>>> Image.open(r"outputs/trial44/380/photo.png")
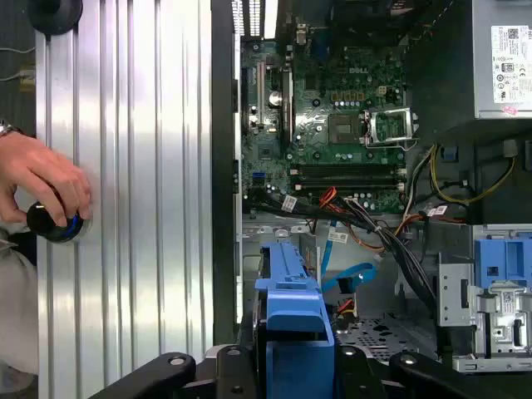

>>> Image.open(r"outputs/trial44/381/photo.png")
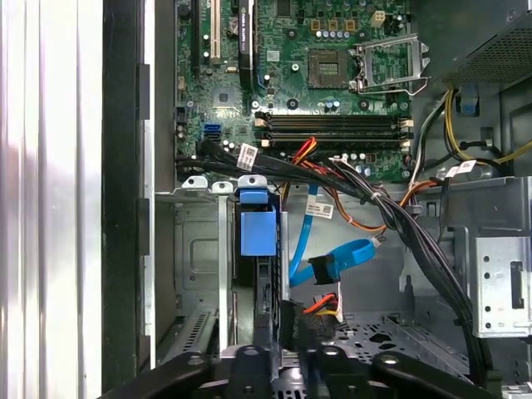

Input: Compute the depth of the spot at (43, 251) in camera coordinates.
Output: It's about 34.8cm away.
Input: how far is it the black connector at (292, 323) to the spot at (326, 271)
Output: About 3.2cm, straight-line.
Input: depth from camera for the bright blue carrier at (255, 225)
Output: The depth is 19.8cm.
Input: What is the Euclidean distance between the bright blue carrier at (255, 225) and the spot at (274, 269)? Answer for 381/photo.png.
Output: It's about 3.1cm.
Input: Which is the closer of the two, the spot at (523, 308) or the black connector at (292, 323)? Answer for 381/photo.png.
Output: The black connector at (292, 323) is closest.
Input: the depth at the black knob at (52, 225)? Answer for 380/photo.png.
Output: It's roughly 42.3cm from the lens.
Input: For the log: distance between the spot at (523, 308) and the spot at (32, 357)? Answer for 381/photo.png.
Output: I get 43.8cm.
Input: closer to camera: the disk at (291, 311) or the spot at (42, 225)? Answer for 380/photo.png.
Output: That would be the disk at (291, 311).
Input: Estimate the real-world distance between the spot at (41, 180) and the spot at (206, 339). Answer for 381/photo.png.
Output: Somewhere around 24.8cm.
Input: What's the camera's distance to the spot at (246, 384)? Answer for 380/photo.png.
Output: Maybe 9.1cm.
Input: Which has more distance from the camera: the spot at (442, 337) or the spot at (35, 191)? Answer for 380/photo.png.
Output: I'd go with the spot at (35, 191).
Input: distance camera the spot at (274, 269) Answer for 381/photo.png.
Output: That's 20.6cm.
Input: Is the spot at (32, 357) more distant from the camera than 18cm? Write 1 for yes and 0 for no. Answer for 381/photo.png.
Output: 1
